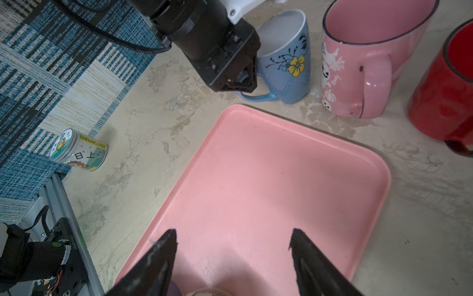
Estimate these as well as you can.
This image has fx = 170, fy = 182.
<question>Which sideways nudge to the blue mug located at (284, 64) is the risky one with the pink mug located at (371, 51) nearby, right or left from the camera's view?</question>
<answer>right</answer>
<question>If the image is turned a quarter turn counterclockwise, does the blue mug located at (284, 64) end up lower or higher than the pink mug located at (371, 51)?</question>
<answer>lower</answer>
